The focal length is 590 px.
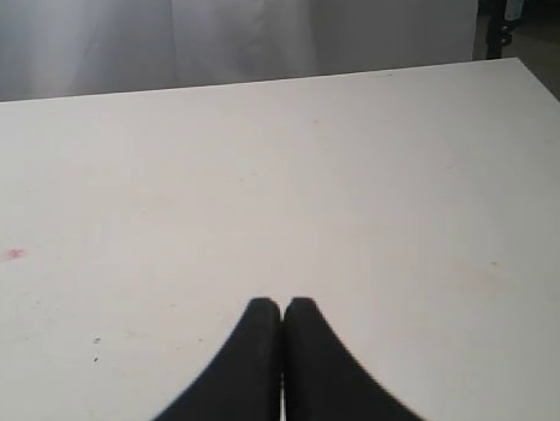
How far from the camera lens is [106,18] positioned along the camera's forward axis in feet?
2.632

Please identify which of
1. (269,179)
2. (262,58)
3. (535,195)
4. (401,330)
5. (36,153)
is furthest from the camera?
(262,58)

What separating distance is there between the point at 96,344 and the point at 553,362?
0.262 metres

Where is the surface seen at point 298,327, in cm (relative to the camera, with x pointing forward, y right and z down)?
(10.1, 0.3, 2.0)

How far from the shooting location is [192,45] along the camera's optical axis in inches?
32.35

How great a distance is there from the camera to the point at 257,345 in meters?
0.095

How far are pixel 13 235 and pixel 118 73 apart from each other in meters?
0.437

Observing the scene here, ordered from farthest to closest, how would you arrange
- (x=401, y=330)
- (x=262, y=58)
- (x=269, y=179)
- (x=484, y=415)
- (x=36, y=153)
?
(x=262, y=58) → (x=36, y=153) → (x=269, y=179) → (x=401, y=330) → (x=484, y=415)

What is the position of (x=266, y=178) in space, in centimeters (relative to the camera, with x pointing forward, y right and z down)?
(50.2, -1.2, -2.7)

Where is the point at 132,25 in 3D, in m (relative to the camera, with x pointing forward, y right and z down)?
(0.809, -0.201, -0.251)

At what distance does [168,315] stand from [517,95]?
0.413m

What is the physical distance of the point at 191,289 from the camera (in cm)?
39.5

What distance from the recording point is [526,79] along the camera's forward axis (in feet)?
2.031

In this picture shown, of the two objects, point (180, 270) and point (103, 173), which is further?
point (103, 173)

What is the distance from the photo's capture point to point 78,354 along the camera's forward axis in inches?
14.00

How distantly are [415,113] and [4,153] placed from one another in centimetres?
40.0

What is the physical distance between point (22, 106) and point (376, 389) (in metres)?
0.671

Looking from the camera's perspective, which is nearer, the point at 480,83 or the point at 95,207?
the point at 95,207

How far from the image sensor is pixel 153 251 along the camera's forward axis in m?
0.431

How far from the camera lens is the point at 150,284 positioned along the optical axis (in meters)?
0.403

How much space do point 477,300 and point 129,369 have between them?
0.701ft

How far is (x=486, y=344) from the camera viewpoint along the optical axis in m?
0.340

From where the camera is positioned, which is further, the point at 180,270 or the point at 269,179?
the point at 269,179
